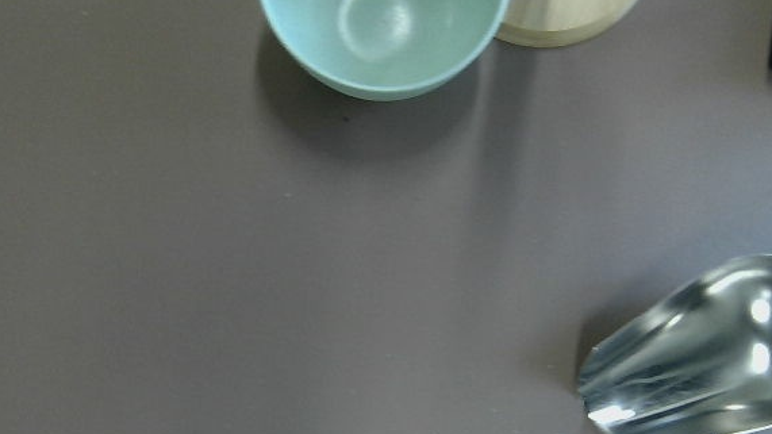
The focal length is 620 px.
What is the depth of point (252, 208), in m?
0.38
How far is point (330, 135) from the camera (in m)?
0.38
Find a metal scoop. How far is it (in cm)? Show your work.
Pixel: (733, 357)
Edge pixels: (679, 289), (754, 430)
Size in the image = sqrt((754 - 679)**2 + (430 - 289)**2) = 160 px
Actual size ~ 9.5 cm
Depth = focal length * actual size / size in the image = 620 * 9.5 / 160 = 36.8 cm
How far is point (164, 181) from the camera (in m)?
0.37
